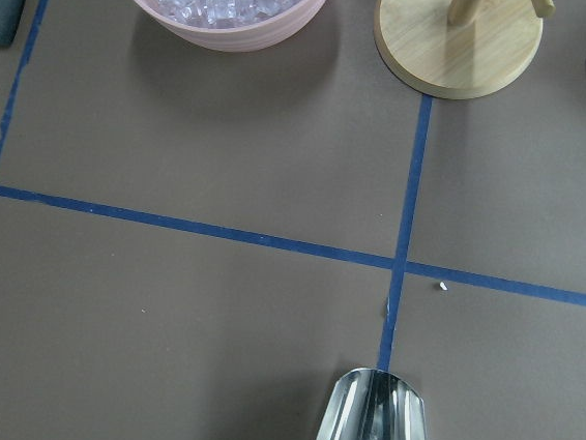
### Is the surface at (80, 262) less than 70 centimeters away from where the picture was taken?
Yes.

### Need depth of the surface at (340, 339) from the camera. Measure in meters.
Close to 0.409 meters.

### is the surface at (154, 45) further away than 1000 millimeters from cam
No.

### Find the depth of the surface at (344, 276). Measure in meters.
Around 0.417 meters.

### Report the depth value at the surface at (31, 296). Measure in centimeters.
Depth: 44.0 centimeters.

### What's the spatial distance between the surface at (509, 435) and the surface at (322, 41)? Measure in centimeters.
~38.0 centimeters

